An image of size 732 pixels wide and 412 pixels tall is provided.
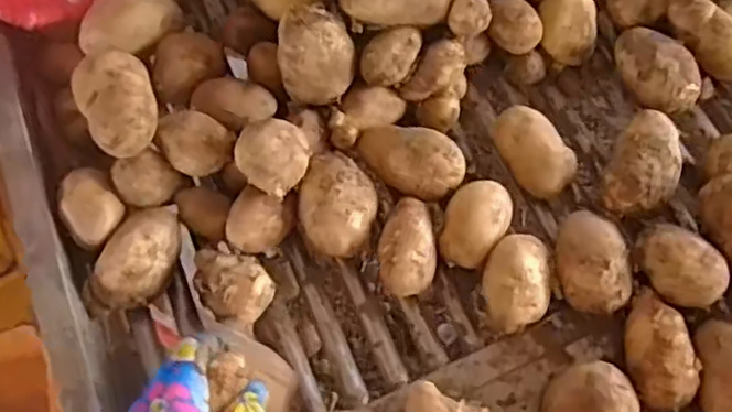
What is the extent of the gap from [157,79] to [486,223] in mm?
302

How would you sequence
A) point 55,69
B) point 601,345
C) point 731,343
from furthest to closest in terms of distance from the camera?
point 55,69
point 601,345
point 731,343

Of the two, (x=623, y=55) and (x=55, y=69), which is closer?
(x=623, y=55)

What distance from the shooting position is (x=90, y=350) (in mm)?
550

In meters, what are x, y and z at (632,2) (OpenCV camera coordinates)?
(0.238, -0.182, 0.616)

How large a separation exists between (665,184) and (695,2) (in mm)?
174

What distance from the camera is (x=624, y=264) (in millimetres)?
522

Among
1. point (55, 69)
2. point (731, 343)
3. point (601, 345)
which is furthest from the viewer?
point (55, 69)

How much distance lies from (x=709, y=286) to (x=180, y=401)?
369mm

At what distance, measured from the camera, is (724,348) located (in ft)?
1.656

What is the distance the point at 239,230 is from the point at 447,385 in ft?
0.650

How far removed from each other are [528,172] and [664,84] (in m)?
0.139

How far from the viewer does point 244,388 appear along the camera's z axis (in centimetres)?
49.4

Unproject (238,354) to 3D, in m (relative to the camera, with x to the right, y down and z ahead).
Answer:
(-0.083, 0.097, 0.501)

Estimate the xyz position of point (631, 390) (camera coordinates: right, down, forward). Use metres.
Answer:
(0.186, 0.129, 0.502)

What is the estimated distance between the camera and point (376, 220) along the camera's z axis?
1.948 feet

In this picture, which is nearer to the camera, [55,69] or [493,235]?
[493,235]

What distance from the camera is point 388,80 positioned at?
595 millimetres

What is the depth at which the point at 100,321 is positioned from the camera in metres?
0.592

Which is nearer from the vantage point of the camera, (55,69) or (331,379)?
(331,379)

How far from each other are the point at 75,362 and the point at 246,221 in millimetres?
151

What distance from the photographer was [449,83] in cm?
59.8

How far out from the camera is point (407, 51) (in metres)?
0.588
